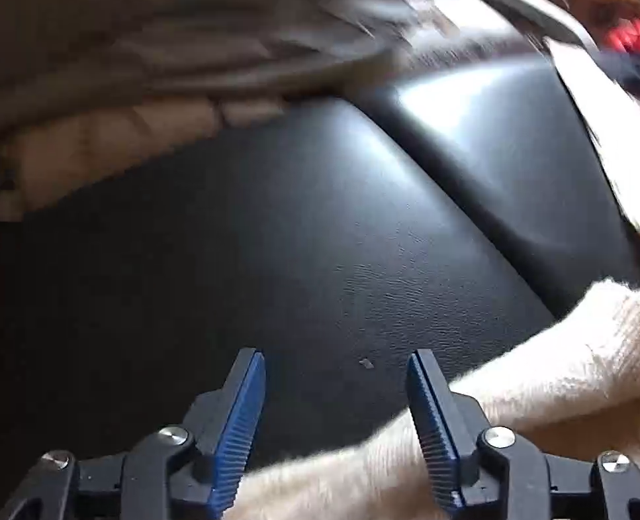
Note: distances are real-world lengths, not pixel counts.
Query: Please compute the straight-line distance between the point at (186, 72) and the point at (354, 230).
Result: 43.8 centimeters
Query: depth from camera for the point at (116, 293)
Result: 27.5 centimeters
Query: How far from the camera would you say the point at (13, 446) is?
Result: 20.7 centimeters
